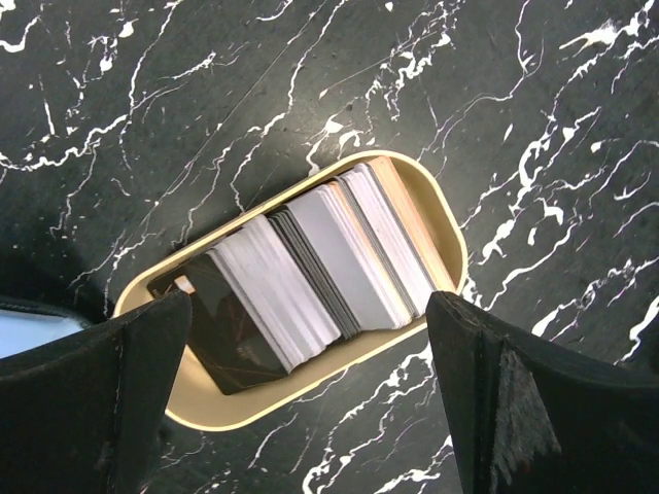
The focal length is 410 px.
- left/right distance from the fingertips to the cream oval-ended tray seen at column 237, row 407
(Unit: metres) Use signs: + is left.
= 0.047
